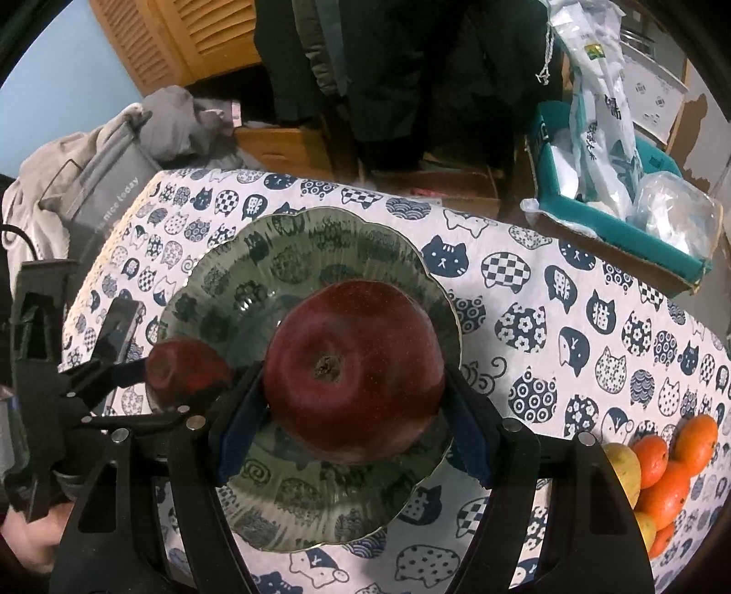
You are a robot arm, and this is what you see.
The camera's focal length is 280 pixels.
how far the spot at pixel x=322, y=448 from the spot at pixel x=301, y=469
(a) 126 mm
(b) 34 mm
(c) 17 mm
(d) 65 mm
a

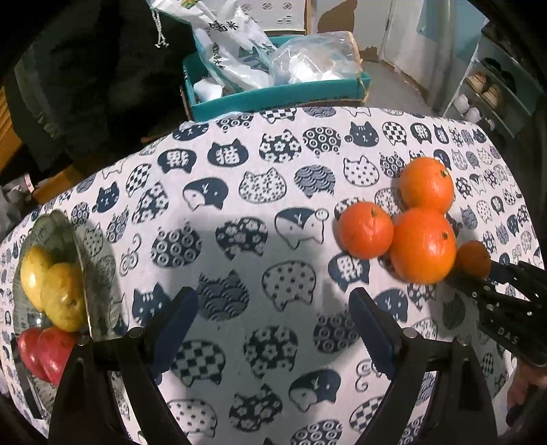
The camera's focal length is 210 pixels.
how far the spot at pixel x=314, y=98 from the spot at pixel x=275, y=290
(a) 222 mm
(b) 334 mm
b

